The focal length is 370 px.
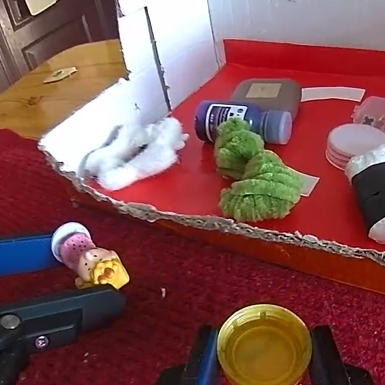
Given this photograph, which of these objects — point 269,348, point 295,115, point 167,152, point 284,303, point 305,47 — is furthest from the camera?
point 305,47

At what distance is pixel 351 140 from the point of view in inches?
7.76

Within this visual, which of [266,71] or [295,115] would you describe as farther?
[266,71]

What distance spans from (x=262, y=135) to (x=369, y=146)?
6.3 cm

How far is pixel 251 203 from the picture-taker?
162mm

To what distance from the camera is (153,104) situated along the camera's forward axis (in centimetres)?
28.9

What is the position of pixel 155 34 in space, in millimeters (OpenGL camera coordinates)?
(-32, 121, -267)

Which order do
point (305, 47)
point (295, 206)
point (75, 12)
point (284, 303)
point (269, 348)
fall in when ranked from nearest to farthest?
point (269, 348) → point (284, 303) → point (295, 206) → point (305, 47) → point (75, 12)

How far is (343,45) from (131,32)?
6.31 inches

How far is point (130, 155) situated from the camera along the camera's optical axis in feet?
0.763

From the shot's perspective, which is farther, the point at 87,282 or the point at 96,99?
the point at 96,99

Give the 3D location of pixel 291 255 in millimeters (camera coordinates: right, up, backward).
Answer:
(39, -25, -143)

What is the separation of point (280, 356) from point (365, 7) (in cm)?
24.8

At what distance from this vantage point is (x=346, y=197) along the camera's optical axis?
0.176 meters

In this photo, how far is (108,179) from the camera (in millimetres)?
206

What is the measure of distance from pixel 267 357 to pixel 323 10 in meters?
0.254

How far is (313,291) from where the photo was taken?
0.145m

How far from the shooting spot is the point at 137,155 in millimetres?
216

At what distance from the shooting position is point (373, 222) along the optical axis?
144mm

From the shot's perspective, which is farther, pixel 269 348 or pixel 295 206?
pixel 295 206

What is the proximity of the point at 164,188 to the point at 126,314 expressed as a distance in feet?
0.251

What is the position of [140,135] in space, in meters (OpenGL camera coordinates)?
(-0.034, 0.037, -0.235)

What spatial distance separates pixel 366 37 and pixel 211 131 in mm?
143
